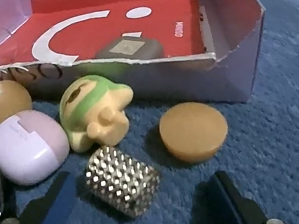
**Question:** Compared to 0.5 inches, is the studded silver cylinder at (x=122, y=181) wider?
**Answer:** yes

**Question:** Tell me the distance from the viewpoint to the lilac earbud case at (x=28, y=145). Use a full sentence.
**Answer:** From where the picture was taken, the lilac earbud case at (x=28, y=145) is about 4.9 inches away.

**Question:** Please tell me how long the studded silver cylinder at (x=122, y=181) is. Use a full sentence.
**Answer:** The overall length of the studded silver cylinder at (x=122, y=181) works out to 1.4 inches.

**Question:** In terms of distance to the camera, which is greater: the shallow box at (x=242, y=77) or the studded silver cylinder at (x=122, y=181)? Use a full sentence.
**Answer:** Comparing the shallow box at (x=242, y=77) with the studded silver cylinder at (x=122, y=181), the object at greater depth is the shallow box.

